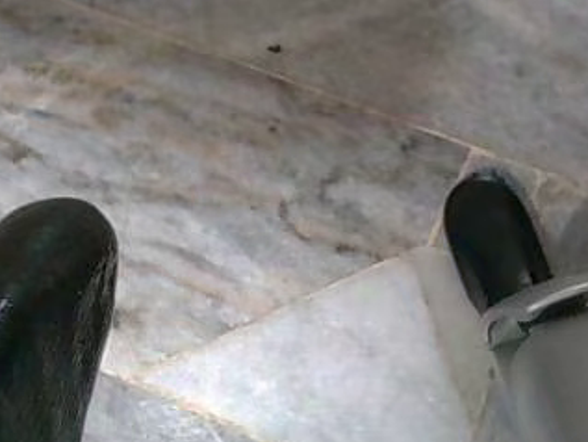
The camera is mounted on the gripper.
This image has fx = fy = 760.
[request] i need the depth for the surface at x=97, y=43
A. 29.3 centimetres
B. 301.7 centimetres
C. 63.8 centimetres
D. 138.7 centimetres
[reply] C
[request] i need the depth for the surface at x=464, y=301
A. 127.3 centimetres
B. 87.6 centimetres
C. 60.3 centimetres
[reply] C
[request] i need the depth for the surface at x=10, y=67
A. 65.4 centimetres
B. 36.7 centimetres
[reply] A
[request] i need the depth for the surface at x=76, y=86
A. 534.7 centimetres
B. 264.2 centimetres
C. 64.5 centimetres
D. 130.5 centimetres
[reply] C
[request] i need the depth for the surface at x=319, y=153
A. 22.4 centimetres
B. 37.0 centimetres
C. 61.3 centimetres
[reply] C
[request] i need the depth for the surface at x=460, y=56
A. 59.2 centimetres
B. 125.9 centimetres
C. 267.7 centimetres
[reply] A
